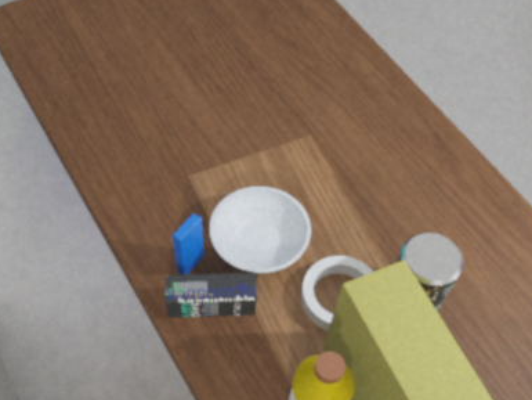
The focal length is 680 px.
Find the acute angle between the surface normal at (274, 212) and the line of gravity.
39°
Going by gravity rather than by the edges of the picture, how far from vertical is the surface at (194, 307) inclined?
2°
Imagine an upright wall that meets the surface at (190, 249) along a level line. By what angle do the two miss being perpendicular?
90°
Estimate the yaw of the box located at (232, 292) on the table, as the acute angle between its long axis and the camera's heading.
83°
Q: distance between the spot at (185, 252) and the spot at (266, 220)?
5.7 inches
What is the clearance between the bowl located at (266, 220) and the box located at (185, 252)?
0.5 inches
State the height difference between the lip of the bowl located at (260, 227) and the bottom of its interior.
1.3 inches
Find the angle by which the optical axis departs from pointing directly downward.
35°
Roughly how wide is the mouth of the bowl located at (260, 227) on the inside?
5.0 inches
